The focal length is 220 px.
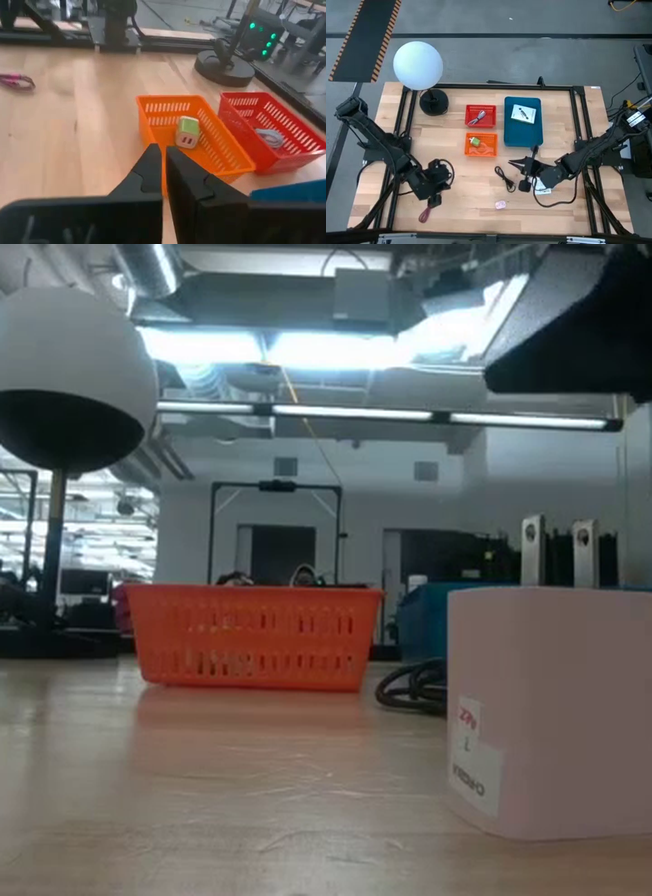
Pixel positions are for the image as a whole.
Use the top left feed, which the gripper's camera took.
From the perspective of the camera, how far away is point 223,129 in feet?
1.024

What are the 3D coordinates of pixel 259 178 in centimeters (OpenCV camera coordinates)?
(14.2, 8.2, 33.4)

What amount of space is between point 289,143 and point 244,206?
0.401 meters

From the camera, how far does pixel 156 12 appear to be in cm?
376.8

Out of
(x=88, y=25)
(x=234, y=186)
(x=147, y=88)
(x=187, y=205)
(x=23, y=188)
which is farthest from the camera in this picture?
(x=88, y=25)

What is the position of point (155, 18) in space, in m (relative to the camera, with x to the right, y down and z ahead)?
(-0.123, -1.732, 3.657)

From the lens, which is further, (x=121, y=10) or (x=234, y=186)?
(x=121, y=10)

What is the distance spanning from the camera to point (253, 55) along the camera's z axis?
0.676 meters

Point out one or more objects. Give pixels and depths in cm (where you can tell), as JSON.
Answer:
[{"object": "orange basket", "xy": [202, 139], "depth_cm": 35.0}, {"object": "pale coiled cable", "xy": [269, 137]}, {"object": "small green-and-white plug block", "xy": [187, 132], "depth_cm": 32.7}]

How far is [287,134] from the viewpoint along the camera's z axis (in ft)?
1.287

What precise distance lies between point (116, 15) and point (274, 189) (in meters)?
0.488

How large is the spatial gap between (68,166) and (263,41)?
363.4 cm

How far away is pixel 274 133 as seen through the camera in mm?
385

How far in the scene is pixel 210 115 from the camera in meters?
0.337

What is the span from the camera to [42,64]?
17.56 inches

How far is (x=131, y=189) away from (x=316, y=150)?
1.240ft

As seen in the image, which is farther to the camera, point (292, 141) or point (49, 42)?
point (49, 42)

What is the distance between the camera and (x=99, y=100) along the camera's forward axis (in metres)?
0.392
